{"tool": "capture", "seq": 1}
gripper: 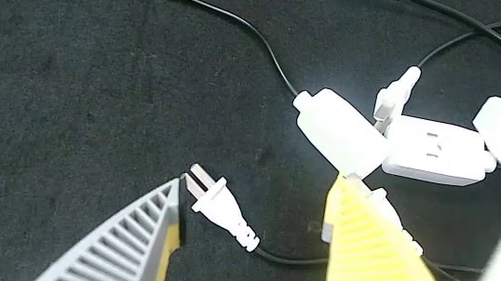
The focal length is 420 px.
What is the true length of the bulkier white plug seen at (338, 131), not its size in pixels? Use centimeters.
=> 5.7 centimeters.
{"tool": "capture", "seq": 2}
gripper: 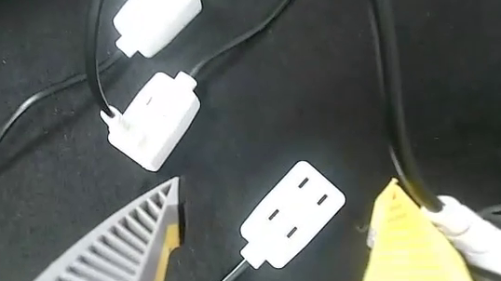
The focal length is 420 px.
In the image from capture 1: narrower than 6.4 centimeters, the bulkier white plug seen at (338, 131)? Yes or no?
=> Yes.
